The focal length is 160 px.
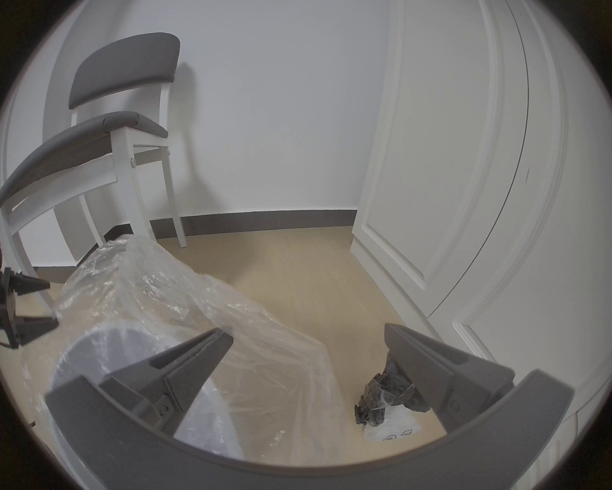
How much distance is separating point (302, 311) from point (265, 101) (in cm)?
69.7

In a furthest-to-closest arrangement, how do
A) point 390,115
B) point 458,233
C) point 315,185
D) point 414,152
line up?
point 315,185 > point 390,115 > point 414,152 > point 458,233

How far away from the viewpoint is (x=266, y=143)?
0.55 meters

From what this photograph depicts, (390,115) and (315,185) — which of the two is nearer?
(390,115)

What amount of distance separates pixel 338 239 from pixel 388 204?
0.34m

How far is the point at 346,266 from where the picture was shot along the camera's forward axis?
59.6 cm

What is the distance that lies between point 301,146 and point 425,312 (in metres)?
0.68

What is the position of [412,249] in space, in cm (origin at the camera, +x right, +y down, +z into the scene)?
(26.1, 0.8, 36.2)

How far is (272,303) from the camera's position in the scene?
0.43 meters

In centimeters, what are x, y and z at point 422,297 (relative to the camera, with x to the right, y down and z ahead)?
(27.6, 12.1, 33.4)

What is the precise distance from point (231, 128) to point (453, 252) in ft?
2.42

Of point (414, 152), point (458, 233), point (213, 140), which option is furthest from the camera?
point (213, 140)

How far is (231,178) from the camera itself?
1.918ft

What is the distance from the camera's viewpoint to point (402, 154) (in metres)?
0.35

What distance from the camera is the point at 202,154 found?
1.635 ft

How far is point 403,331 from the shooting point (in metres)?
0.08

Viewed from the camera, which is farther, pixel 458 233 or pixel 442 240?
pixel 442 240

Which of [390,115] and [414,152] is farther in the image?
[390,115]

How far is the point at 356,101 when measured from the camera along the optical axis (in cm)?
52.4

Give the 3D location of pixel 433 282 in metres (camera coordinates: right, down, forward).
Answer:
(0.282, 0.079, 0.305)

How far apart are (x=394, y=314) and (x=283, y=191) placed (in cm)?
61.2

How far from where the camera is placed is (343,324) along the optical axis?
0.40 m

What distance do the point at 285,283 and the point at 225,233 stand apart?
0.39 m
